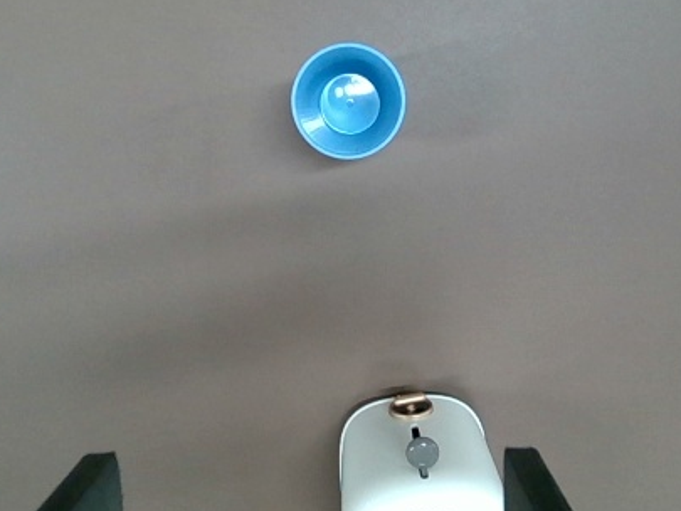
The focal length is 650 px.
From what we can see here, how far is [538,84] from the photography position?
0.561 m

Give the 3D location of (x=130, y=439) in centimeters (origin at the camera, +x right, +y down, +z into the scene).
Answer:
(-20.6, 18.0, 65.0)

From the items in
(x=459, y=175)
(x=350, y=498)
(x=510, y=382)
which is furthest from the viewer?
(x=510, y=382)

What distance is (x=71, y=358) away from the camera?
633mm

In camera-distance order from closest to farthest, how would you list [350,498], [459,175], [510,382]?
[350,498], [459,175], [510,382]

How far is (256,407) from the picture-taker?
2.089 ft

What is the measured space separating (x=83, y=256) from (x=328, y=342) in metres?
0.242

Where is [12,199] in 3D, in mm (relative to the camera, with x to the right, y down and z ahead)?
(-302, -52, 601)

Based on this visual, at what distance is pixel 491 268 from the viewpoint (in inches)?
23.50

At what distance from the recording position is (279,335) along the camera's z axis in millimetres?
619

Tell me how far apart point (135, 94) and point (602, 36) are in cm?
41.4

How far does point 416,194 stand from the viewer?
586 mm

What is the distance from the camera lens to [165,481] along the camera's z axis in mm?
659

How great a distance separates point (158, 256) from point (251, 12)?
0.773 ft

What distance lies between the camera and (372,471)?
53.4 centimetres

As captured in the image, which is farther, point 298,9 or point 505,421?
point 505,421

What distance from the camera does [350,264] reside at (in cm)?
60.2

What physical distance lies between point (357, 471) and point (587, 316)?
0.254 metres

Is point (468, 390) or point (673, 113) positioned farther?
point (468, 390)

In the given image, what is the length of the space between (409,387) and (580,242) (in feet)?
0.686

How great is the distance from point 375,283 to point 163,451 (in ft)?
0.883

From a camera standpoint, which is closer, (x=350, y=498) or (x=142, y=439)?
(x=350, y=498)

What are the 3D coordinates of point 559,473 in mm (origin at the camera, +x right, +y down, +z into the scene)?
(214, 213, 640)
